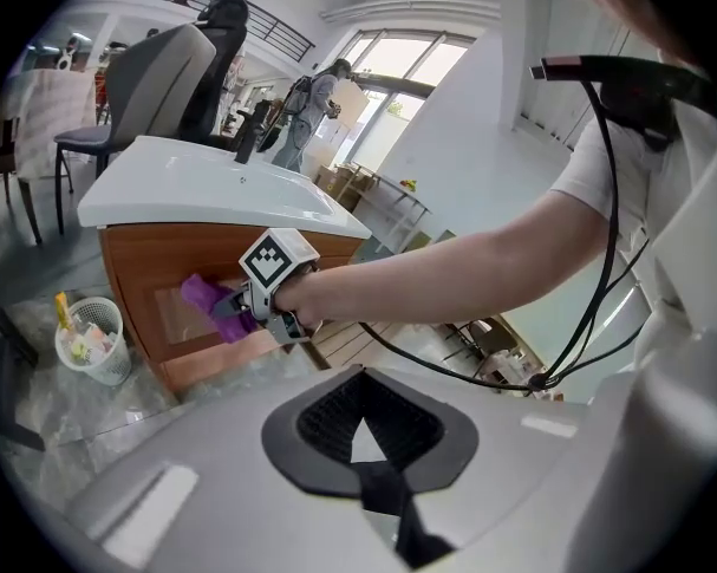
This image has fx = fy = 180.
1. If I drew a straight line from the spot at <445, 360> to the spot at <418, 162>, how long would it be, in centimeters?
278.5 centimeters
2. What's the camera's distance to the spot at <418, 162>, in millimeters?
2280 millimeters
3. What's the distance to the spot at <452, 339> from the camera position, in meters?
2.369 meters
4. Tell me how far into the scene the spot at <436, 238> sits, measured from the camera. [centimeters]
239.6 centimeters
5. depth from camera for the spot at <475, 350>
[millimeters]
2311 millimeters
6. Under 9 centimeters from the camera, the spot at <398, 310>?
no
